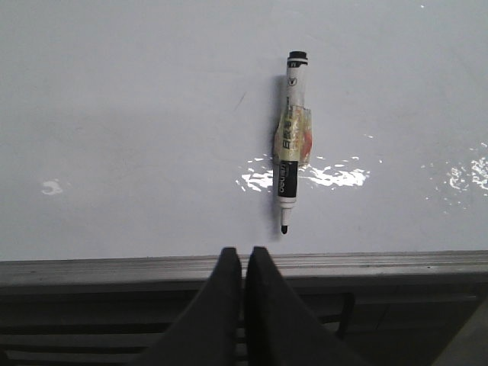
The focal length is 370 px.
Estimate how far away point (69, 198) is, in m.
0.288
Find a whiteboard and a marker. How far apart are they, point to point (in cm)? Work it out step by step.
Whiteboard: pixel (138, 138), depth ≈ 29.1 cm
Marker: pixel (290, 138), depth ≈ 27.3 cm
Difference across the image ≈ 11.5 cm
Depth difference = 29.1 - 27.3 = 1.8 cm
Straight-line distance = √(difference across the image² + depth difference²) = √(11.5² + 1.8²) = 11.6 cm
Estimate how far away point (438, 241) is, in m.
0.314
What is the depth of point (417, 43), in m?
0.306
